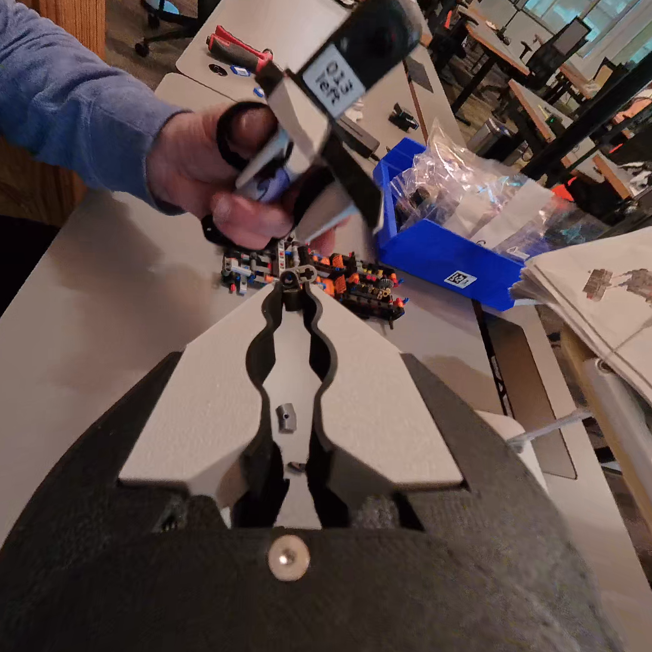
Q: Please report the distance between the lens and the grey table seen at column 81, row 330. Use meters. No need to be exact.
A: 0.28 m
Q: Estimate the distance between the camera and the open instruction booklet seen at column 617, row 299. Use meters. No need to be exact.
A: 0.36 m
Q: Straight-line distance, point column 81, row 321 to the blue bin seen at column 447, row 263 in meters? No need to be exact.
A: 0.48 m
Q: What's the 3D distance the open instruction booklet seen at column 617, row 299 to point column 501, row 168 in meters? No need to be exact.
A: 0.20 m
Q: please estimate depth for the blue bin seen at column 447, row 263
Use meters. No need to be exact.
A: 0.54 m
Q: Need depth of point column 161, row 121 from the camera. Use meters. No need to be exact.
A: 0.26 m
